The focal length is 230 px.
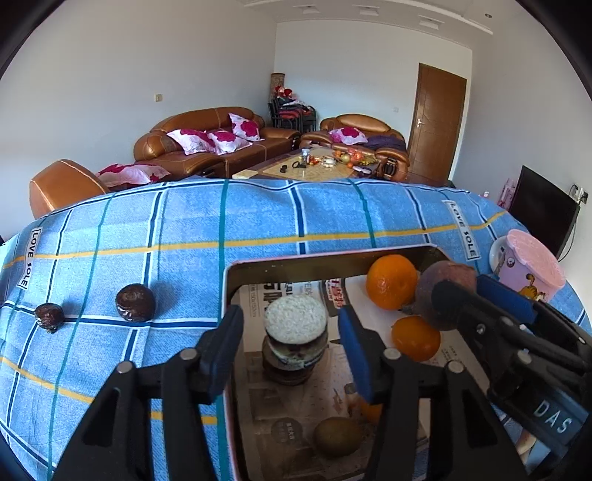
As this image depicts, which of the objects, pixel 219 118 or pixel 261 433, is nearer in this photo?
pixel 261 433

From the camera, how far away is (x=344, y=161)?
1660mm

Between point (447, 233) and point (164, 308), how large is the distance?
33.2 centimetres

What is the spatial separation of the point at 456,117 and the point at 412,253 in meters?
4.294

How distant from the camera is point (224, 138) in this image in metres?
2.082

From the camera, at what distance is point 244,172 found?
141.5cm

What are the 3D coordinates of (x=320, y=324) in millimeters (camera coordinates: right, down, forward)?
(15, 34, 104)

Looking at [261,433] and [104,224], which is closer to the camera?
[261,433]

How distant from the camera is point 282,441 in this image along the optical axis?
100 millimetres

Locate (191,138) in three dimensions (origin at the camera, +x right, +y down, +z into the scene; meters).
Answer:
(-0.906, -1.056, 1.763)

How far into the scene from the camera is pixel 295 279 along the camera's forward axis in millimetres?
189

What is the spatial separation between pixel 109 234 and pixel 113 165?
5.864 feet

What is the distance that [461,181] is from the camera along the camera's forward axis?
2780 mm

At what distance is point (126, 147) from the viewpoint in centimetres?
167.4

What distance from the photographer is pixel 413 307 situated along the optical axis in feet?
0.585

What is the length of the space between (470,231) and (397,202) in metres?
0.130

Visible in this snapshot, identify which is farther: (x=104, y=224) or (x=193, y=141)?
(x=193, y=141)

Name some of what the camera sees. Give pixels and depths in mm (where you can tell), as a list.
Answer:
- kiwi [337, 437]: 88 mm
- purple passion fruit [439, 272]: 125 mm
- pink lidded cup [529, 263]
- paper-lined tray [333, 265]: 185 mm
